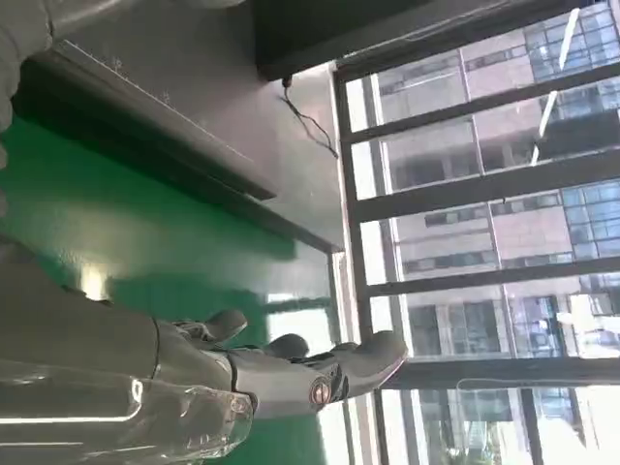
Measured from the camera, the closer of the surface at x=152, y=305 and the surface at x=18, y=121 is the surface at x=18, y=121.
